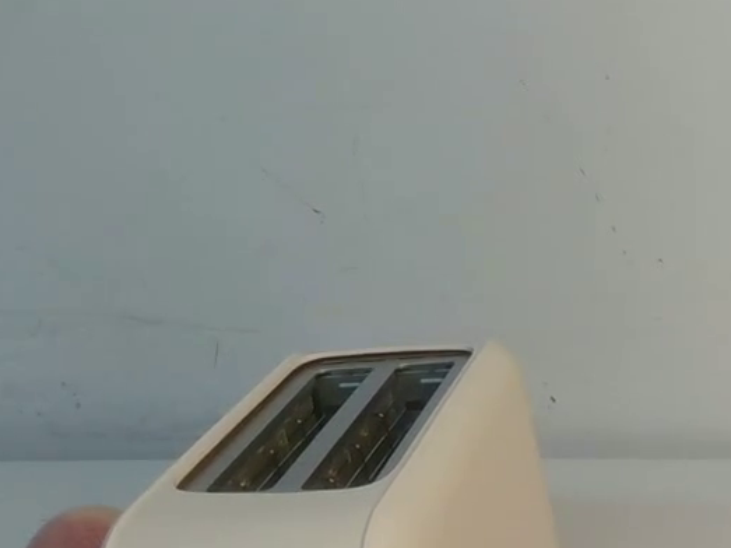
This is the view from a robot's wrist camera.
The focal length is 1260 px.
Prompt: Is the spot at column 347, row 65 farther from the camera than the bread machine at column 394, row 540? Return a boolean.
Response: true

